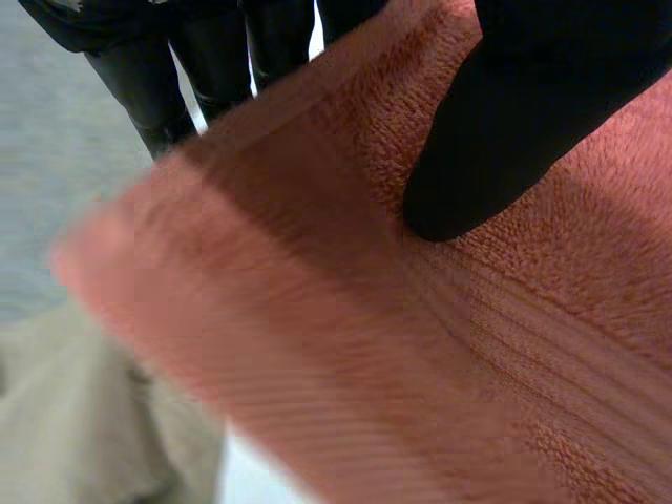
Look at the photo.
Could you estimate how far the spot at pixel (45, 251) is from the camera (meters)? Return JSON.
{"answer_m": 0.594}

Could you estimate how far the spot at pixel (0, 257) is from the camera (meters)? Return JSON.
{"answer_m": 0.567}

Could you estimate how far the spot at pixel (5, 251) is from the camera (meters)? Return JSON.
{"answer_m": 0.568}

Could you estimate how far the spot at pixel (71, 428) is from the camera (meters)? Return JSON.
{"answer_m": 0.204}

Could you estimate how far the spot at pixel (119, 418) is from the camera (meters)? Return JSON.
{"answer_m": 0.222}

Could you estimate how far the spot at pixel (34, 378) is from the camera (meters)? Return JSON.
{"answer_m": 0.221}

